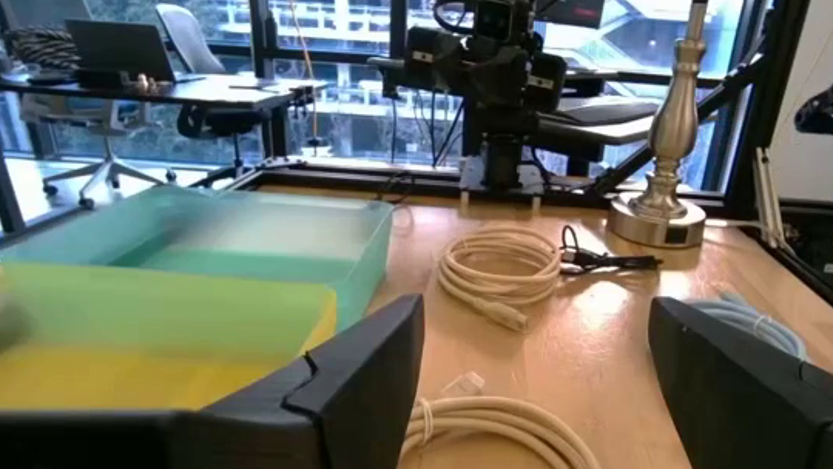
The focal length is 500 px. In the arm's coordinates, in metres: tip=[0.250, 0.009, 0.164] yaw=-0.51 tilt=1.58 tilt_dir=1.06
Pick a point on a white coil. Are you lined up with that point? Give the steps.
White coil: at (492, 426)
Where the gripper would land if lowered vertically: below the picture
Gap right in the picture ≈ 0.005 m
Gap up in the picture ≈ 0.161 m
Picture right, in the arm's axes = (cos(yaw), sin(yaw)) = (cos(-0.51), sin(-0.51)) = (0.873, -0.488)
Picture up, in the arm's axes = (-sin(yaw), cos(yaw)) = (0.488, 0.873)
Move = gap right × picture right + gap up × picture up = 0.005 × (0.873, -0.488) + 0.161 × (0.488, 0.873) = (0.083, 0.138) m
Goal = tip + move = (0.250, 0.009) + (0.083, 0.138) = (0.333, 0.147) m
Distance to move = √(0.083² + 0.138²) = 0.161 m
Lined up (within 0.02 m)? 0.161 ≥ 0.02, so no
